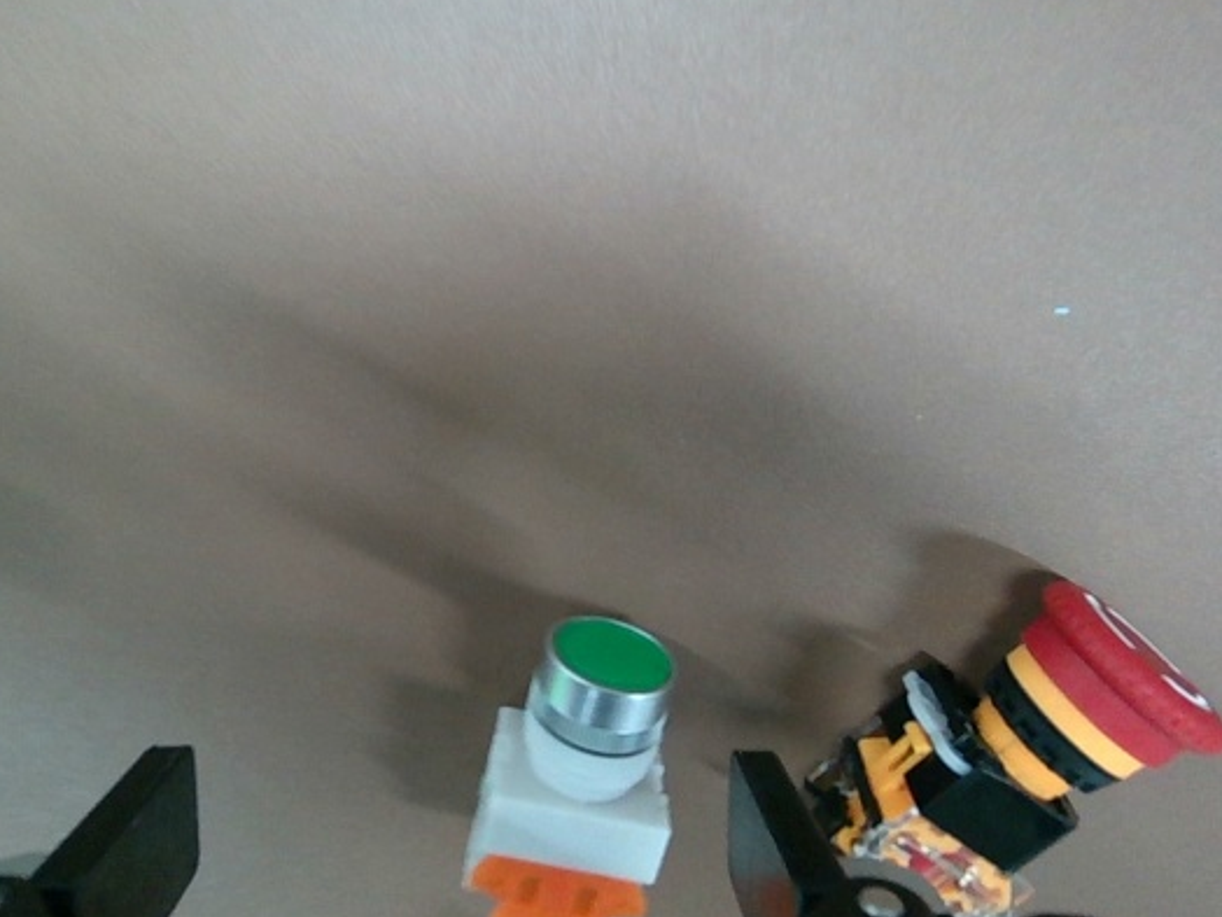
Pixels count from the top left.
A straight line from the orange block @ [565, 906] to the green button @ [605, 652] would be 2.2in long.
